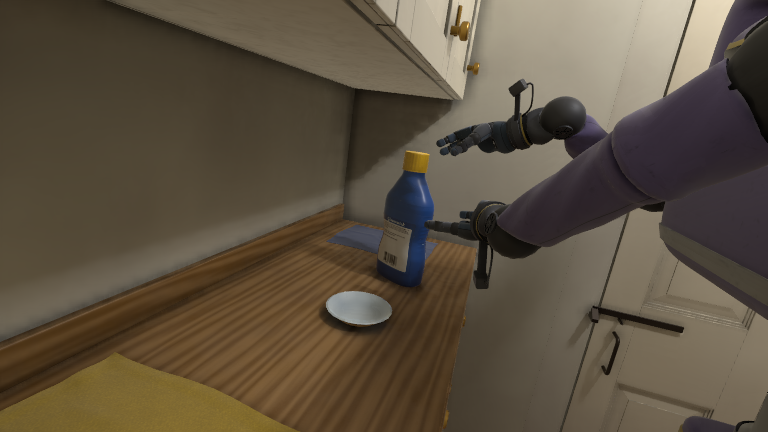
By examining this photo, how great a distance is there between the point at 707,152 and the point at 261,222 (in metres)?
0.707

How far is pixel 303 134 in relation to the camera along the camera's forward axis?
85.9cm

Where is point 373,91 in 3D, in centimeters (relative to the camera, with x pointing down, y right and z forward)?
(-36.8, -3.1, 108.2)

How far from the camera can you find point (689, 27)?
2.756ft

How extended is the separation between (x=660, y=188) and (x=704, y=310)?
0.967m

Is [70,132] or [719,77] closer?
[719,77]

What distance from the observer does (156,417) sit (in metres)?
0.361

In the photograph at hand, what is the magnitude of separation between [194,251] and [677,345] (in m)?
1.193

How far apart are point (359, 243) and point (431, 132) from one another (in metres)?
0.384

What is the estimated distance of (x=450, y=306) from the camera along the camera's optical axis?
26.99 inches

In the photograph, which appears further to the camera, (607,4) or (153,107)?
(607,4)

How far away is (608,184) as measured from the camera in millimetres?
298

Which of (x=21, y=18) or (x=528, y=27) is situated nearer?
(x=21, y=18)

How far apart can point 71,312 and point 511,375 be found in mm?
1101

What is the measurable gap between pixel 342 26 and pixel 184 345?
433 millimetres

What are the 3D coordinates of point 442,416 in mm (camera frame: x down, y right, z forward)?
(230, 67, 419)

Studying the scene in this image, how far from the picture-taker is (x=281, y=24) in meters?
0.395

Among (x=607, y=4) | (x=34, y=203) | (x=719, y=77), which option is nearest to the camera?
(x=719, y=77)

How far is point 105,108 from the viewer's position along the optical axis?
0.421m

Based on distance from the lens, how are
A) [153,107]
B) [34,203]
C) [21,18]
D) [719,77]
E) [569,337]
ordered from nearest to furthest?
[719,77] → [21,18] → [34,203] → [153,107] → [569,337]

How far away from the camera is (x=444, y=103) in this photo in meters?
1.030

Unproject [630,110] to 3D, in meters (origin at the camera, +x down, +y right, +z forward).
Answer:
(-0.260, 0.608, 0.904)

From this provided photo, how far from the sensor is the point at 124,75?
43.4 centimetres
